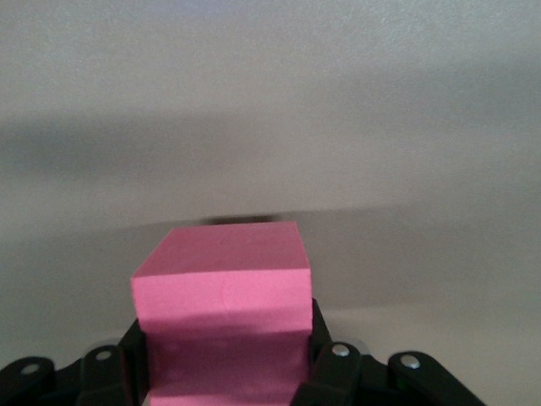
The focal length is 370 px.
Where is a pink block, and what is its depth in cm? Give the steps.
Location: (222, 291)
Opposite edges: (139, 320), (310, 312)
Size in the image = √((310 − 139)² + (320 − 312)²) = 171 px
Real size ≈ 5.5 cm
Distance from the camera = focal length × real size / size in the image = 370 × 5.5 / 171 = 11.9 cm
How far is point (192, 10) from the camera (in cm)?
16.3
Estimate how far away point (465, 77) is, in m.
0.171
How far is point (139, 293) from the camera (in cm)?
11.8
